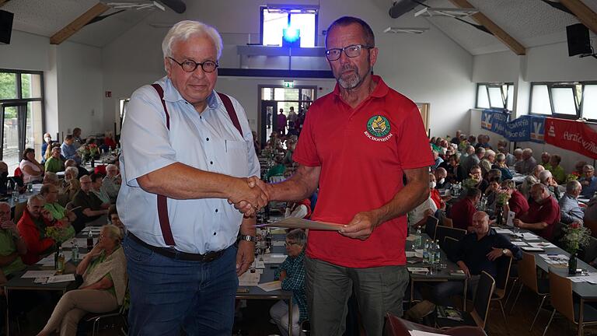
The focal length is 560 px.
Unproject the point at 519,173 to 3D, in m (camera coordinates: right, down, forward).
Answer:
(5.42, 0.12, 13.82)

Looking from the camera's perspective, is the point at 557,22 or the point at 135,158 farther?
the point at 557,22

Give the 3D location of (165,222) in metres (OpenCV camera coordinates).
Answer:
(-0.48, 0.19, 2.02)

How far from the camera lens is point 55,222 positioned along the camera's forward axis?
7156 mm

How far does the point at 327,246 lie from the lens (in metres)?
2.37

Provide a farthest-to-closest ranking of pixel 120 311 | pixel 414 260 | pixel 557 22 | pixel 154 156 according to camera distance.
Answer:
1. pixel 557 22
2. pixel 414 260
3. pixel 120 311
4. pixel 154 156

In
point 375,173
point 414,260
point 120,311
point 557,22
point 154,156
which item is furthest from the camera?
point 557,22

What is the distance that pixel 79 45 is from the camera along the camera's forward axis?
60.2 ft

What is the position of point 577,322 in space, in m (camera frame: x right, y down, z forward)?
(2.74, 1.51, 5.54)

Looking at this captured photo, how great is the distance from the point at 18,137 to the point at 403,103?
15.1 m

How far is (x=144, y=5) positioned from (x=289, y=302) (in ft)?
29.6

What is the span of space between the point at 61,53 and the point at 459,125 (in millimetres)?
13935

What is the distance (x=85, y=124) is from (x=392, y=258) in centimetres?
1827

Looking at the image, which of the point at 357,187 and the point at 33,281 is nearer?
the point at 357,187

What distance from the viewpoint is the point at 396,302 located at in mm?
2320

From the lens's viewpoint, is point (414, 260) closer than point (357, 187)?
No

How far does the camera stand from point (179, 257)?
6.81 ft

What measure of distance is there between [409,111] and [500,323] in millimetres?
5147

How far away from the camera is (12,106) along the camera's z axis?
47.9 ft

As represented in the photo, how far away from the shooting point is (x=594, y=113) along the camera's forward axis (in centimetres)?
1338

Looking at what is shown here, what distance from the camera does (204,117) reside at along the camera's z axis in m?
2.12

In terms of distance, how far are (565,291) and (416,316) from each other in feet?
6.69

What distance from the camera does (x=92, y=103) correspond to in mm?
19500
